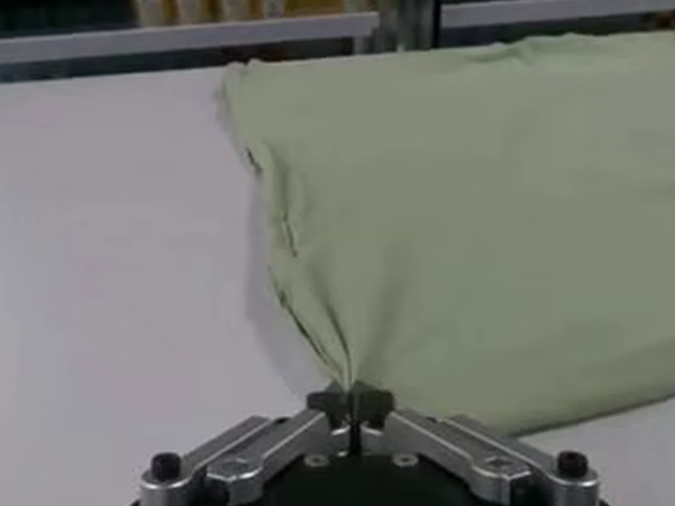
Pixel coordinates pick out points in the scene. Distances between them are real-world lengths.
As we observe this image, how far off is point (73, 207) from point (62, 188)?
3.1 centimetres

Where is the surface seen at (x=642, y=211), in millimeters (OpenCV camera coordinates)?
(171, -23, 351)

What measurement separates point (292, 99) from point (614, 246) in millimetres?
288

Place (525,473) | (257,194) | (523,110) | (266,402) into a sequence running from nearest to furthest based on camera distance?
(525,473)
(266,402)
(257,194)
(523,110)

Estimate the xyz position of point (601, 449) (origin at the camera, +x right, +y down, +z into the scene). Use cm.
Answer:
(9.4, 7.0, 22.3)

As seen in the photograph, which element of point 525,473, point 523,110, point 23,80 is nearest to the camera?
point 525,473

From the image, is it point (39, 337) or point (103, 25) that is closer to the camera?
point (39, 337)

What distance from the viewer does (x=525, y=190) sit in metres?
0.37

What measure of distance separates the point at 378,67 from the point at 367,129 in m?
0.14

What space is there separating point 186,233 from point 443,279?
0.15m

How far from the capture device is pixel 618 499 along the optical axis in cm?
20.5

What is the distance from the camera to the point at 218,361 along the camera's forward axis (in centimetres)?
25.9

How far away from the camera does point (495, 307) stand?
0.28m

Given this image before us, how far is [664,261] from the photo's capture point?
1.010ft

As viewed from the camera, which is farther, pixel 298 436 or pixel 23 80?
pixel 23 80

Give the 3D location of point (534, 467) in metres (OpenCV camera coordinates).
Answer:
(0.054, 0.059, 0.170)

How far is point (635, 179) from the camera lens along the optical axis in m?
0.38

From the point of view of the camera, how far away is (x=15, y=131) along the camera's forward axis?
1.564 feet

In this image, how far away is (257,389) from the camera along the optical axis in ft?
0.81

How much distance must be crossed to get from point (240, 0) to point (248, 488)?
3.439 ft

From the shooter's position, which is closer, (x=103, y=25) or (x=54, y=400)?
(x=54, y=400)

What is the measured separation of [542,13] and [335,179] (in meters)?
0.95

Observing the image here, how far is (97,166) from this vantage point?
0.42 metres
